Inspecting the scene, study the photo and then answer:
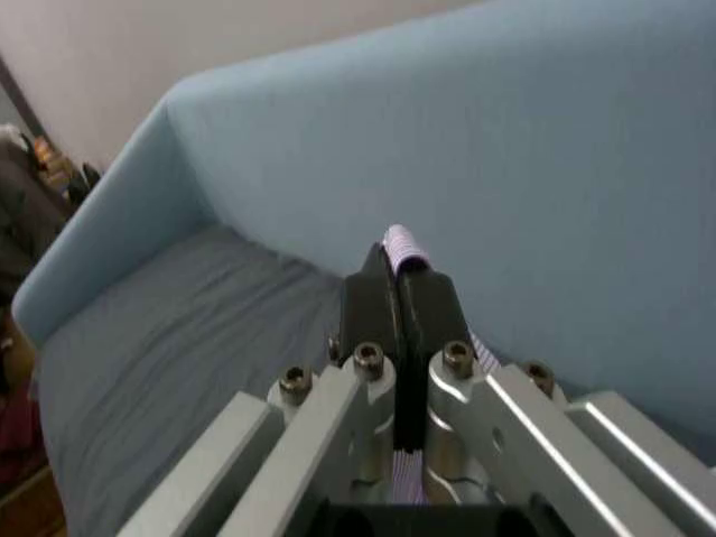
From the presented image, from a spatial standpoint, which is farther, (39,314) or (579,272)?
(39,314)

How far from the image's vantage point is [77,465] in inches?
23.41

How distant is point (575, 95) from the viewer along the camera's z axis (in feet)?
1.31

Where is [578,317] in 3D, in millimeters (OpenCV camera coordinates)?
(300, 50, 494)

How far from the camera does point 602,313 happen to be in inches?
18.49

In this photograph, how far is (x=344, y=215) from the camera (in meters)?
0.77

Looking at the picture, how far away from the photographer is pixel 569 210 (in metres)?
0.45

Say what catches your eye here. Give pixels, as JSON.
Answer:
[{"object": "striped lilac fabric", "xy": [405, 247]}]

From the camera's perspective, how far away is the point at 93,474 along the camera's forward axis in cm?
57.1

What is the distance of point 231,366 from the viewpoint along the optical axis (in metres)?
0.67

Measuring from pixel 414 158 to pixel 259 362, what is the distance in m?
0.38

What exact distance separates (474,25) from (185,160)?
42.10 inches

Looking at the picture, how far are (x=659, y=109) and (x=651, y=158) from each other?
37 mm

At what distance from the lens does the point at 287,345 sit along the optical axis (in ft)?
2.24

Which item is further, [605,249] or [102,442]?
[102,442]

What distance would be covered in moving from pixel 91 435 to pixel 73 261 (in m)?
0.55

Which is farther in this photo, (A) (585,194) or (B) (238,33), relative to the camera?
(B) (238,33)

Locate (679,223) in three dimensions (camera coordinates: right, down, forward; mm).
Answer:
(335, -35, 379)
